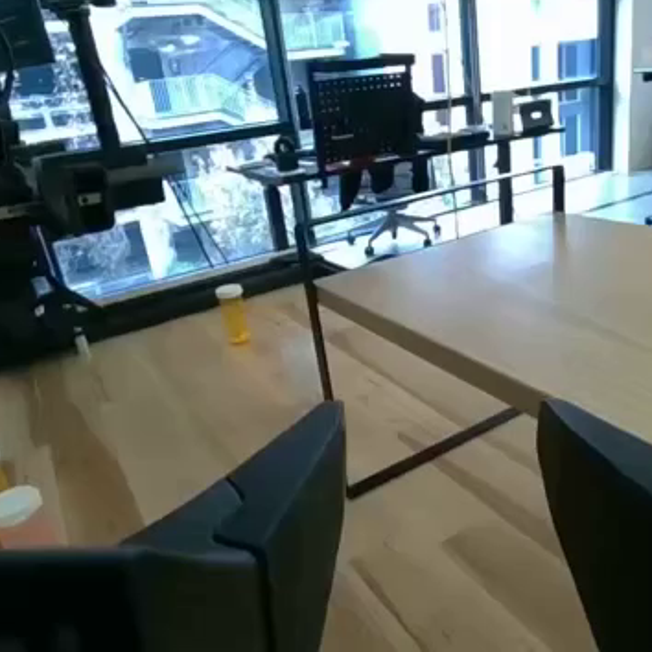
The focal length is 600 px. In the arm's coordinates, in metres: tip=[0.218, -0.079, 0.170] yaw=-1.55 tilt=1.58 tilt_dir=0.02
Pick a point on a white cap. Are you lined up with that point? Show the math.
White cap: at (17, 503)
Where the gripper would land, going straight down: below the picture
Gap right in the picture: about -0.223 m
Gap up in the picture: about 0.160 m
Picture right, in the arm's axes = (cos(yaw), sin(yaw)) = (cos(-1.55), sin(-1.55)) = (0.021, -1.000)
Picture up, in the arm's axes = (-sin(yaw), cos(yaw)) = (1.000, 0.021)
Move = gap right * picture right + gap up * picture up = -0.223 * (0.021, -1.000) + 0.160 * (1.000, 0.021) = (0.155, 0.226) m
Target = tip + move = (0.218, -0.079) + (0.155, 0.226) = (0.373, 0.147) m
Distance to move = sqrt(0.155^2 + 0.226^2) = 0.274 m
Lined up (within 0.02 m)? 0.274 >= 0.02, so no
